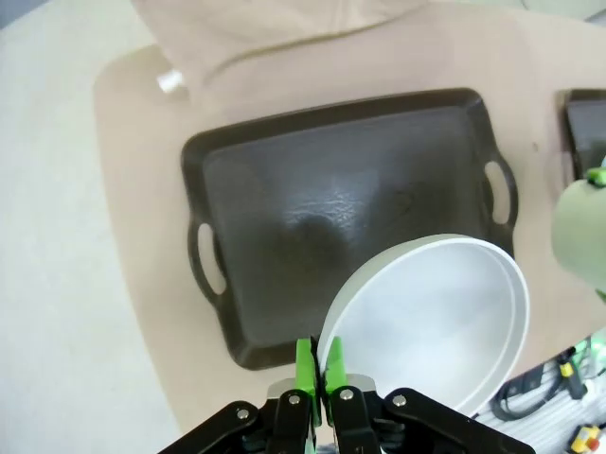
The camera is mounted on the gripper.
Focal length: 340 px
Compare the spot at [381, 339] with the spot at [97, 169]: which one is closer to the camera? -> The spot at [381, 339]
Along the viewing direction, how far away is the spot at [569, 350]? Round it. -> Around 23 in
Depth of the spot at [231, 304] from the viewer? Round it. -> Around 16 in
Quick one: depth of the spot at [488, 142]? Round it. -> Around 18 in
How far is the spot at [504, 57] from where the picture was taken? Round it. -> Around 17 in
